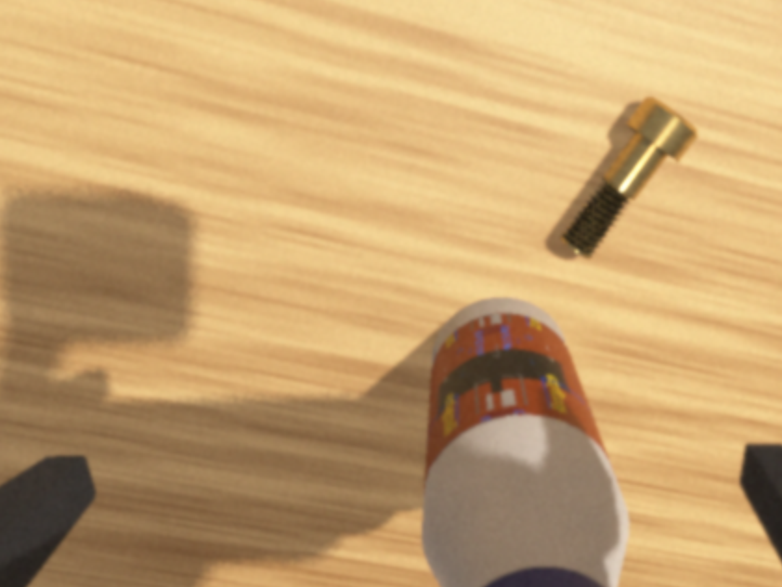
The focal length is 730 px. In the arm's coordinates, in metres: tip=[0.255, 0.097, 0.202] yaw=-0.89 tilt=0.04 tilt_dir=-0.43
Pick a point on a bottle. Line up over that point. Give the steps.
Bottle: at (524, 521)
Going straight down, the gripper lands at: (435, 244)
Offset right in the image ≈ 0.018 m
Offset up in the image ≈ -0.024 m
Image right, in the arm's axes = (cos(yaw), sin(yaw)) = (cos(-0.89), sin(-0.89)) = (0.629, -0.777)
Image up, in the arm's axes = (-sin(yaw), cos(yaw)) = (0.777, 0.629)
Move = offset right · image right + offset up · image up = 0.018 · (0.629, -0.777) + (-0.024) · (0.777, 0.629) = (-0.007, -0.029) m
Goal = tip + move = (0.255, 0.097) + (-0.007, -0.029) = (0.248, 0.068) m
Length of the move = √((-0.007)² + (-0.029)²) = 0.030 m
Lined up before moving (within 0.02 m)? 0.030 ≥ 0.02, so no
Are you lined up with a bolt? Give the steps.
Bolt: at (630, 171)
Going straight down, the gripper lands at: (435, 244)
Offset right in the image ≈ 0.057 m
Offset up in the image ≈ 0.024 m
Image right, in the arm's axes = (cos(yaw), sin(yaw)) = (cos(-0.89), sin(-0.89)) = (0.629, -0.777)
Image up, in the arm's axes = (-sin(yaw), cos(yaw)) = (0.777, 0.629)
Move = offset right · image right + offset up · image up = 0.057 · (0.629, -0.777) + 0.024 · (0.777, 0.629) = (0.055, -0.029) m
Goal = tip + move = (0.255, 0.097) + (0.055, -0.029) = (0.310, 0.068) m
Length of the move = √(0.055² + (-0.029)²) = 0.062 m
Lined up (within 0.02 m)? 0.062 ≥ 0.02, so no
